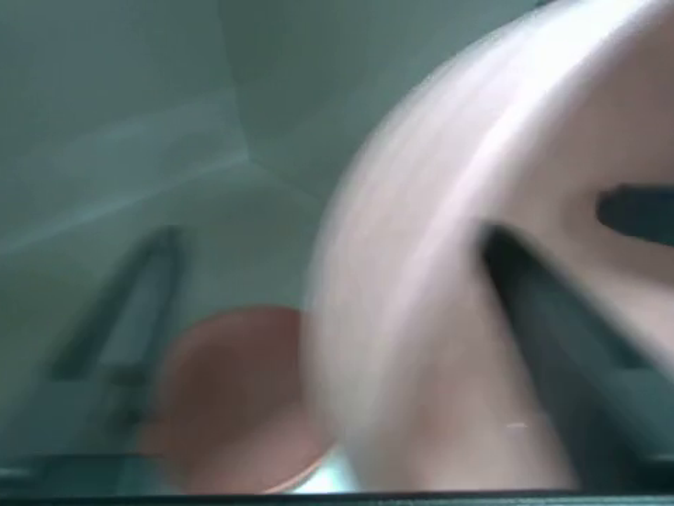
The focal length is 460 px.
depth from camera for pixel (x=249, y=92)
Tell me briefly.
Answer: It's roughly 24.2 inches from the lens.
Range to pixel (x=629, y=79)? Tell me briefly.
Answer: That's 6.1 inches.
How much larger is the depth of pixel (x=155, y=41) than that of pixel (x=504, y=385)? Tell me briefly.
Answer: by 14.0 inches
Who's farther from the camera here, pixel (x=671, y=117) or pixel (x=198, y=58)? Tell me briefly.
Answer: That's pixel (x=198, y=58).
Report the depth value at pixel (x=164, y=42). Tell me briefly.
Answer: Around 21.7 inches.
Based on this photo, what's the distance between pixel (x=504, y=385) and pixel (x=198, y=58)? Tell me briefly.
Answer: The distance is about 22.3 inches.
